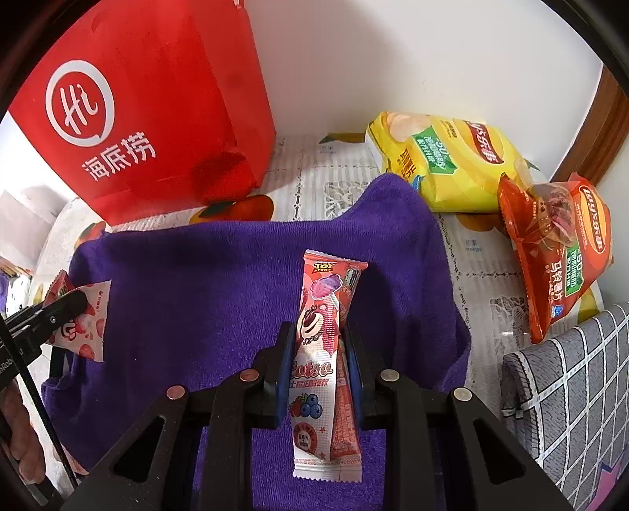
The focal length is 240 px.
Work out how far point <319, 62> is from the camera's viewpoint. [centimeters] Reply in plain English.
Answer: Point <319, 62> sits about 17.6 centimetres away.
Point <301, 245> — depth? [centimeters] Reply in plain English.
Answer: Its depth is about 15.2 centimetres.
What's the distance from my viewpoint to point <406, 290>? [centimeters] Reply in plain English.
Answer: It's about 13.5 centimetres away.
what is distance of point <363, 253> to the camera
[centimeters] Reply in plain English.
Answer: That's 14.7 centimetres.
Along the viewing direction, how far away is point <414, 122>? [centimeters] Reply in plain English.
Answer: Maybe 16.6 centimetres.
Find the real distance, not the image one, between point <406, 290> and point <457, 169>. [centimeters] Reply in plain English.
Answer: Approximately 10.4 centimetres.
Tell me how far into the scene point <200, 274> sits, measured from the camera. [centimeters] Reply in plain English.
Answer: 16.7 centimetres, roughly.
